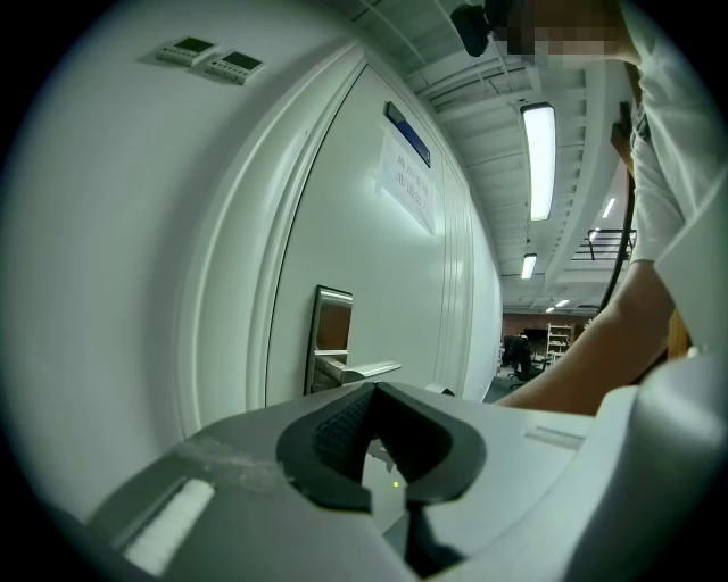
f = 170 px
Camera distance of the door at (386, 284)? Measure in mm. 382 millimeters.
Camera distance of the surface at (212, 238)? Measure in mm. 140 millimeters.
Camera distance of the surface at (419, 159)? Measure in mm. 519 millimeters.
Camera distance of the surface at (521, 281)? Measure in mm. 2905 millimeters.
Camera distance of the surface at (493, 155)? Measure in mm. 948 millimeters.
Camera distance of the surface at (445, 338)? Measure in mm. 635 millimeters.
